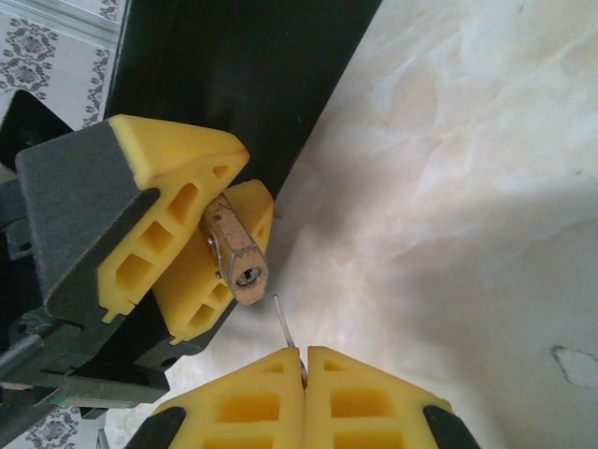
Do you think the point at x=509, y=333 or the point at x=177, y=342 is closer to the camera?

the point at x=509, y=333

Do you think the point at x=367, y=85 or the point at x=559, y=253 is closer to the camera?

the point at x=559, y=253

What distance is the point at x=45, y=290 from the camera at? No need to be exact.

9 centimetres

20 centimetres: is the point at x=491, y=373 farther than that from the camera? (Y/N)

N

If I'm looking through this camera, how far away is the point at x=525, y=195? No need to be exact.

9 centimetres

